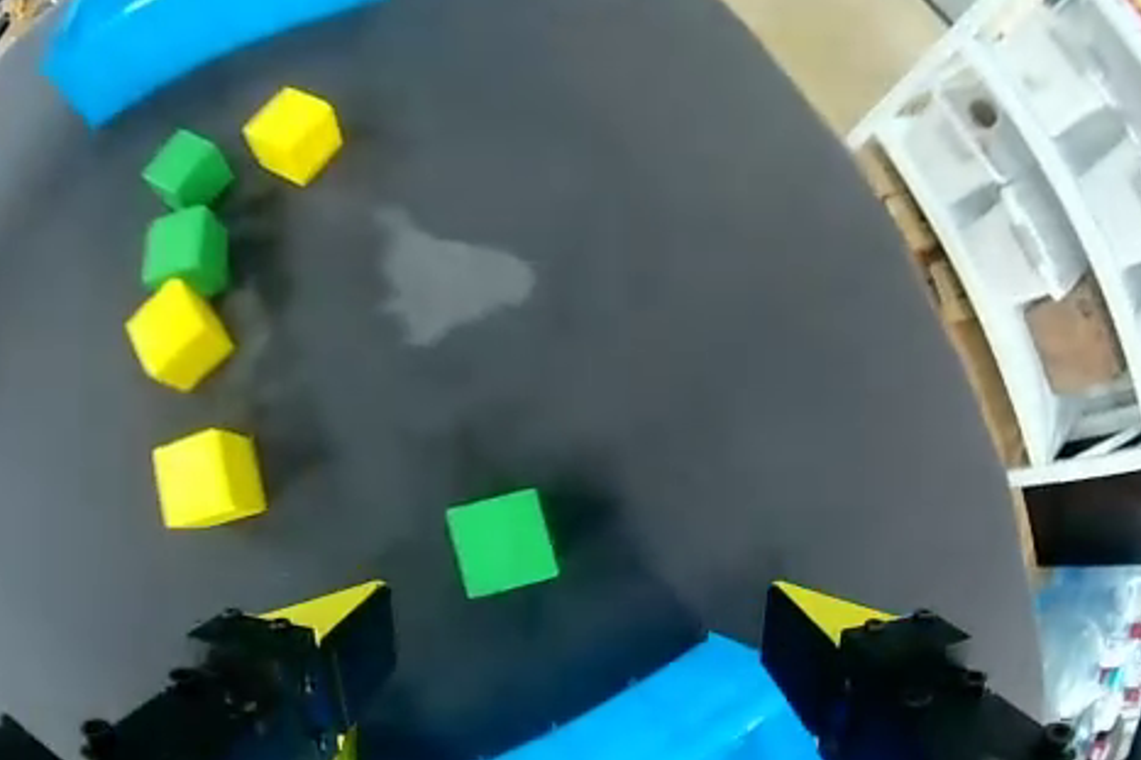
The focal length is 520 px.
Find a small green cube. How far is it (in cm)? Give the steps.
Location: (499, 543)
Opposite edges: (490, 499), (514, 586)
Size in the image = √((514 - 490)² + (586 - 499)²) = 90 px
Actual size ≈ 2.8 cm
Distance = focal length × actual size / size in the image = 520 × 2.8 / 90 = 16.2 cm
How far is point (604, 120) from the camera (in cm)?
22.1
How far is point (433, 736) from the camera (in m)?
0.160
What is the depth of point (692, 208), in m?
0.218
